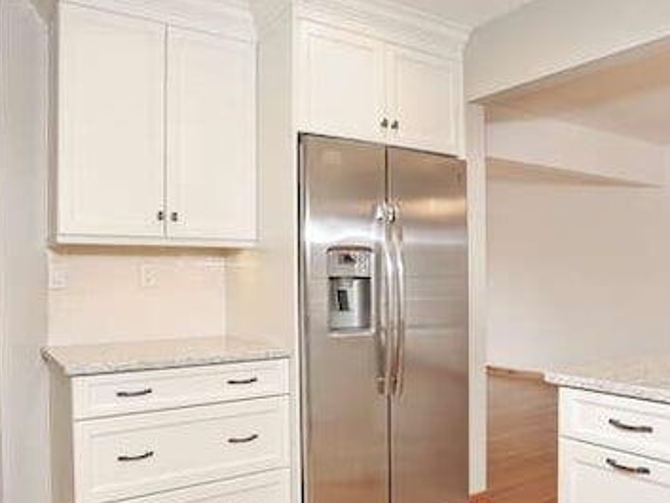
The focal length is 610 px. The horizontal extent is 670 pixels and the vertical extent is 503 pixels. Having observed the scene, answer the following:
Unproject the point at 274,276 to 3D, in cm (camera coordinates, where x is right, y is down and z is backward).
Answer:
(-27, 11, -276)

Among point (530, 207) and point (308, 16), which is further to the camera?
point (530, 207)

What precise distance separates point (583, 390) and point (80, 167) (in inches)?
82.3

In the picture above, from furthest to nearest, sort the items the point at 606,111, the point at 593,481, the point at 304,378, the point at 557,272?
the point at 557,272, the point at 606,111, the point at 304,378, the point at 593,481

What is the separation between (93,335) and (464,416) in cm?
183

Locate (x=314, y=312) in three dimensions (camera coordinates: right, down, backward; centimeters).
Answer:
(-9, 26, -260)

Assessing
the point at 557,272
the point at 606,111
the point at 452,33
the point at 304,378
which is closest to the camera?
the point at 304,378

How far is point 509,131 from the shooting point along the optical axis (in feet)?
14.7

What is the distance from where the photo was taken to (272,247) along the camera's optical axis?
9.13 feet

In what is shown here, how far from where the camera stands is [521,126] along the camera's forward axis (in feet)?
15.0

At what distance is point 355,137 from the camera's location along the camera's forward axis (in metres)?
2.75

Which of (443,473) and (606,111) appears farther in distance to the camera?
(606,111)

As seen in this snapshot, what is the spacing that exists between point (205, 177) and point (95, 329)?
88 cm

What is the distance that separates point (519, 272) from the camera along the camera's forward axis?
23.9 ft

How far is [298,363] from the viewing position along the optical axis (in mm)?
2595

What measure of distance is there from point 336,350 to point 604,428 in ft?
3.95

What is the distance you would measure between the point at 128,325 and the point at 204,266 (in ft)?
1.54

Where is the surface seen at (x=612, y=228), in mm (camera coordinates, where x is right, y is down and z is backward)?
(2939, -239, -6303)

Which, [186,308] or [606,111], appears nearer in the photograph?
[186,308]

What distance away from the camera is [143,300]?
302 cm

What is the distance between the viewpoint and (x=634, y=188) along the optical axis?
19.6ft

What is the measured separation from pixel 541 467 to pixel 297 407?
6.51 ft

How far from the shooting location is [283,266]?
2.67 m
